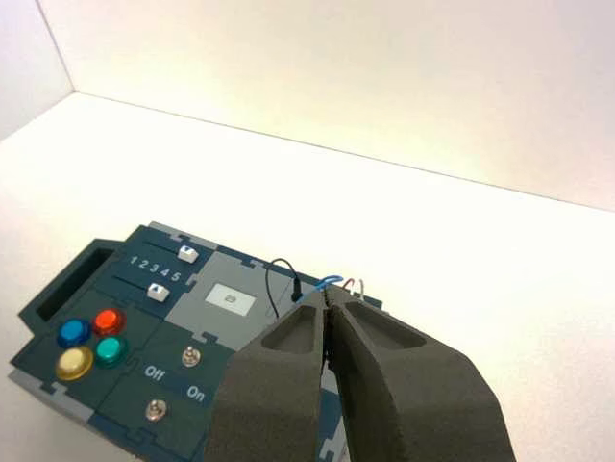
- Estimate depth: the box located at 214,280.
- 44.8 centimetres
- Pixel 9,226 vs pixel 38,350: is the first one farther from the camera? Reply YES or NO.
- YES
- Tell me whether pixel 167,273 is closer to the camera than pixel 254,174. Reply YES or NO.
- YES
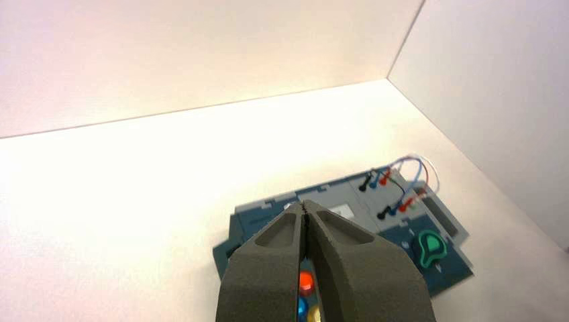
- Estimate depth: pixel 551,85.
- 55.6 centimetres
- Pixel 488,81 vs pixel 176,264: is the first one farther from the camera? Reply YES or NO.
- YES
- Tell me whether pixel 415,139 is closer to the camera than pixel 137,187. Reply YES or NO.
- NO
